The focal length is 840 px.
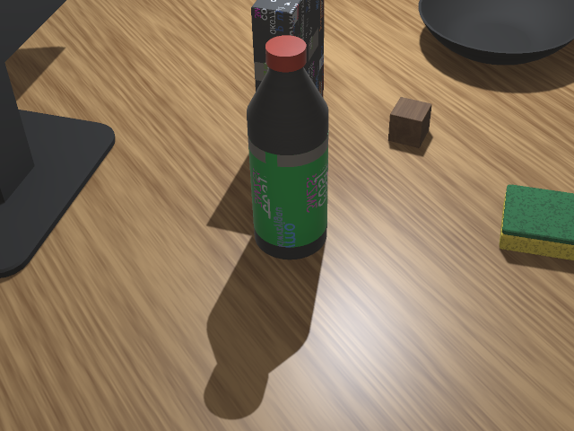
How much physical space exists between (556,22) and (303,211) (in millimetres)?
464

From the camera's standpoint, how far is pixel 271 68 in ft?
2.015

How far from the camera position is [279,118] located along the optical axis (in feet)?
2.051

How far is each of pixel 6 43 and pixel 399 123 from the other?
1.238 ft

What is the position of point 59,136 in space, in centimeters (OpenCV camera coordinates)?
(-22.8, -8.0, 83.9)

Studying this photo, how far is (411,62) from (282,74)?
36.6 cm

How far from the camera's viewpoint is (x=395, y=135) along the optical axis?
82.9cm

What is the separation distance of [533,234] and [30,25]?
1.654ft

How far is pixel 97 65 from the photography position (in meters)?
0.953

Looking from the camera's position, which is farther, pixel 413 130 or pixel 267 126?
pixel 413 130

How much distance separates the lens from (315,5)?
76.4 centimetres

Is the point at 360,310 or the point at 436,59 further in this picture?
the point at 436,59

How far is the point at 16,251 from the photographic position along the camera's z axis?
2.354 ft

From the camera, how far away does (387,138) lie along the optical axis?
84.0cm

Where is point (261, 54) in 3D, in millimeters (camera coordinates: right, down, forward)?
(-23, -142, 739)

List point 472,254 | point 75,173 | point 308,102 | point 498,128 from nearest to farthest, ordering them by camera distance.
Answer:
1. point 308,102
2. point 472,254
3. point 75,173
4. point 498,128

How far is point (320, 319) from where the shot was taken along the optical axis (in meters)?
0.667
